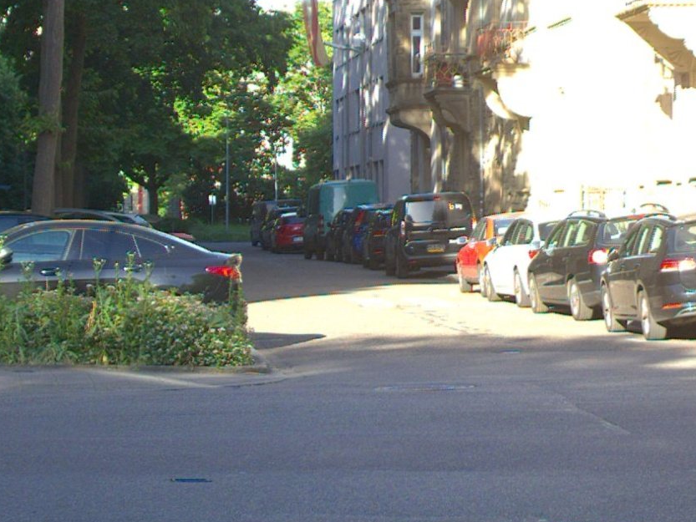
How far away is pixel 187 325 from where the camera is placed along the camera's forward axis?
2692 centimetres

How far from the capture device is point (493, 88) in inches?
2988

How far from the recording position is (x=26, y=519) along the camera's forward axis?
12928mm

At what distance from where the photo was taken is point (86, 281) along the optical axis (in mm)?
27171

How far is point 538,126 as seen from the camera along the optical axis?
67.4m

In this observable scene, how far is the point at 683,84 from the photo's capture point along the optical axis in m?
50.8

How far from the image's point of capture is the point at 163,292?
27.7 meters

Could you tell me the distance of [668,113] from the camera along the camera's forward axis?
52435 mm

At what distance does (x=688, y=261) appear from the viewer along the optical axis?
32667 millimetres
